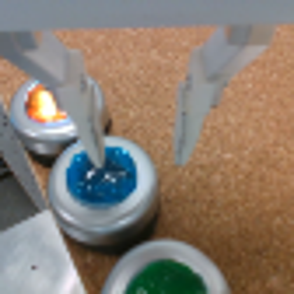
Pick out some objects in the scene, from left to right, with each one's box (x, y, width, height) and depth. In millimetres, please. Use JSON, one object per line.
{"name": "silver jar with blue top", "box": [49, 136, 109, 112], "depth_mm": 208}
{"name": "silver jar with green top", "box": [102, 242, 129, 52], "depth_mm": 183}

